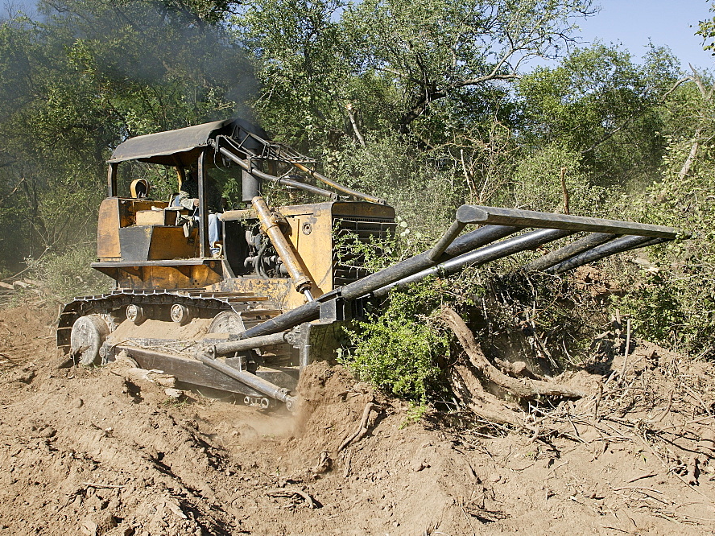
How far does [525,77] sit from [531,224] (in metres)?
14.6

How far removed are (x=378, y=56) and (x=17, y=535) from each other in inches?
568

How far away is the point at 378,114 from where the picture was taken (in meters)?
16.9

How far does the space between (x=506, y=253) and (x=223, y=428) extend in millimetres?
3203

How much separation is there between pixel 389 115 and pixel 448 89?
160cm

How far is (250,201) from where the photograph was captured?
843cm

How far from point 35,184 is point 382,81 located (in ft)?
35.0

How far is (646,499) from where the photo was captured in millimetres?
4269

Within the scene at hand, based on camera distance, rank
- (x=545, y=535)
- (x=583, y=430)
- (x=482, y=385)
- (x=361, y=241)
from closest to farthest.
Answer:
1. (x=545, y=535)
2. (x=583, y=430)
3. (x=482, y=385)
4. (x=361, y=241)

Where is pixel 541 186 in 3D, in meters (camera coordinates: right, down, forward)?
(3.75, -1.67, 13.53)

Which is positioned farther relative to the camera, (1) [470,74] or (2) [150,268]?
(1) [470,74]

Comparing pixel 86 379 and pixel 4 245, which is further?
pixel 4 245

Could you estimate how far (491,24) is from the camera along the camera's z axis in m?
16.1

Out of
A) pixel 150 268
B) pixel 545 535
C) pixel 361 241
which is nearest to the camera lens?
pixel 545 535

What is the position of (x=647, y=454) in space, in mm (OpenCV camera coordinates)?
(2055, 1320, 4694)

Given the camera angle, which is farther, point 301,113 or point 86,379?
point 301,113

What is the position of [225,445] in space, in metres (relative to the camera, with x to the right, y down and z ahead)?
(-1.18, 1.58, 5.92)

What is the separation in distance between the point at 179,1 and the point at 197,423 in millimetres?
15748

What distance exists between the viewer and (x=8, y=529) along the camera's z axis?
13.1 feet

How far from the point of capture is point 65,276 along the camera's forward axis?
14.8 meters

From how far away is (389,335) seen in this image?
5894mm

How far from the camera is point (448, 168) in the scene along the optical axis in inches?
637

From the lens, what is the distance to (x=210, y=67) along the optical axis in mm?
17900
